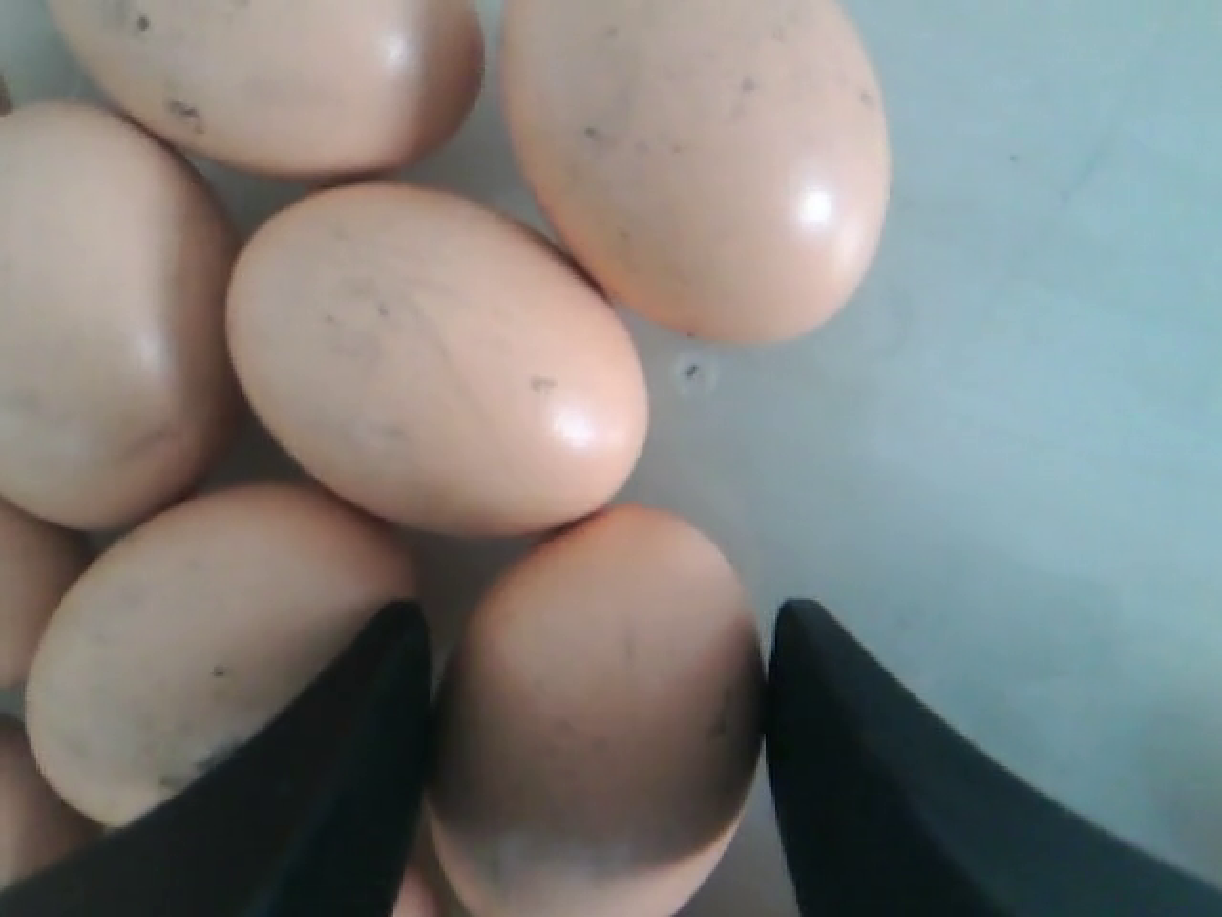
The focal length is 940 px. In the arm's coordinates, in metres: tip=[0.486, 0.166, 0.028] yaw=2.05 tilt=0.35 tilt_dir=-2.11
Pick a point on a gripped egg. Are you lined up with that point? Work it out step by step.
Gripped egg: at (602, 725)
Going straight down, the gripper lands at: (603, 669)
Gap right in the picture ≈ 0.004 m
Gap up in the picture ≈ 0.001 m
Picture right, in the arm's axes = (cos(yaw), sin(yaw)) = (cos(2.05), sin(2.05)) = (-0.461, 0.887)
Picture up, in the arm's axes = (-sin(yaw), cos(yaw)) = (-0.887, -0.461)
Move = gap right · picture right + gap up · picture up = 0.004 · (-0.461, 0.887) + 0.001 · (-0.887, -0.461) = (-0.003, 0.003) m
New position = tip + move = (0.486, 0.166) + (-0.003, 0.003) = (0.483, 0.169) m
Length of the move = √((-0.003)² + 0.003²) = 0.004 m
Lined up (within 0.02 m)? 0.004 < 0.02, so yes
